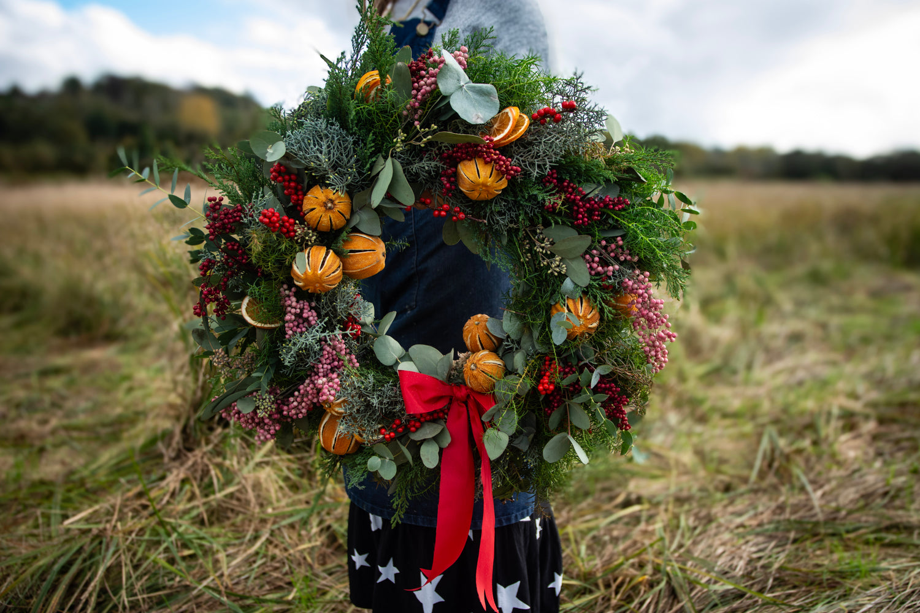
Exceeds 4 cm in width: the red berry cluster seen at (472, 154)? yes
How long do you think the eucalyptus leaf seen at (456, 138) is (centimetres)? ~5.2 cm
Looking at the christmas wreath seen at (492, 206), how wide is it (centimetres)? ~49.6 cm
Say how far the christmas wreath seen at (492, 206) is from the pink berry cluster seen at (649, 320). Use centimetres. ~20.3 cm
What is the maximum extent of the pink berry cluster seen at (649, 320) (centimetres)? ~10.7 cm
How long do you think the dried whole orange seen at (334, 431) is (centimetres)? ~5.8 cm
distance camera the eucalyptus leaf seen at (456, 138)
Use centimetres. ~60.4 cm
